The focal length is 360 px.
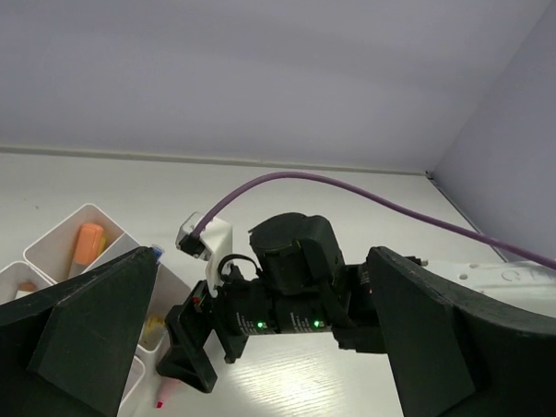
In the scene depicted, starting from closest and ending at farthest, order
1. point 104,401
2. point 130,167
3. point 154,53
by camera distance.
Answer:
1. point 104,401
2. point 154,53
3. point 130,167

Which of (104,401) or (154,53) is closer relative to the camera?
(104,401)

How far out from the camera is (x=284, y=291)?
1.052 feet

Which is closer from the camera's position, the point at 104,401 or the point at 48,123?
the point at 104,401

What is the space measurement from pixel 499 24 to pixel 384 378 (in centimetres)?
77.2

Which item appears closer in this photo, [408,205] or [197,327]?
[197,327]

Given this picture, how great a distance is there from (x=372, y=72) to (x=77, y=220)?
2.107ft

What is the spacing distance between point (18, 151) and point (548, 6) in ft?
3.612

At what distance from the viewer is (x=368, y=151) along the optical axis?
0.926 meters

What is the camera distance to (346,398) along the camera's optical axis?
0.457 meters

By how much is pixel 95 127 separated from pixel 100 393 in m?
0.659

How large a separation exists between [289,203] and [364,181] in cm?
25.3

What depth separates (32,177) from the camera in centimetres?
56.8

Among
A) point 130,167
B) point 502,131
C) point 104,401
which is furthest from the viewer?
point 502,131

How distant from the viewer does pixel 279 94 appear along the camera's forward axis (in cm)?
73.5

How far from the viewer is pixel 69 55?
1.872ft

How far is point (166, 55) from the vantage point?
61.7 cm

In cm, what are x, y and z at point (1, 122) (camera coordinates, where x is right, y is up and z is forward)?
(-46.9, 14.6, 60.3)

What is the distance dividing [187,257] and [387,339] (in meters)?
0.455

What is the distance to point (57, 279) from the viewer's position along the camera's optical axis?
14.57 inches

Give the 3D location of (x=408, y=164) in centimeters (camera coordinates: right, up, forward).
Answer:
(36.3, 12.2, 100.9)

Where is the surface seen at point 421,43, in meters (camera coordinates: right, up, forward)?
(0.302, 0.345, 0.758)

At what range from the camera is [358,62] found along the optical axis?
74.2 centimetres
